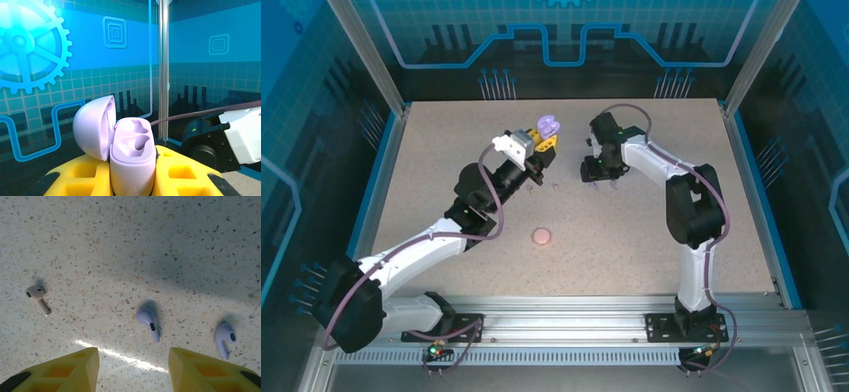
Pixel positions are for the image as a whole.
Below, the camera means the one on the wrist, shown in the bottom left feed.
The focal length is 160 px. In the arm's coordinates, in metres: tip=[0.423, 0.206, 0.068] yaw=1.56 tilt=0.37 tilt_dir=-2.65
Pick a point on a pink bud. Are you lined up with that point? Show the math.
Pink bud: at (37, 294)
Spot straight below the gripper: (144, 325)
Offset right in the picture: about -0.102 m
Offset up in the picture: about 0.029 m
Picture right, in the arm's axes = (cos(yaw), sin(yaw)) = (cos(1.56), sin(1.56)) = (0.011, 1.000)
Picture up, in the arm's axes = (-sin(yaw), cos(yaw)) = (-1.000, 0.011)
Move = offset right * picture right + offset up * picture up = -0.102 * (0.011, 1.000) + 0.029 * (-1.000, 0.011) = (-0.030, -0.102) m
Target = tip + move = (0.423, 0.206) + (-0.030, -0.102) = (0.393, 0.104) m
Distance to move = sqrt((-0.030)^2 + (-0.102)^2) = 0.106 m
Lined up (within 0.02 m)? 0.106 >= 0.02, so no
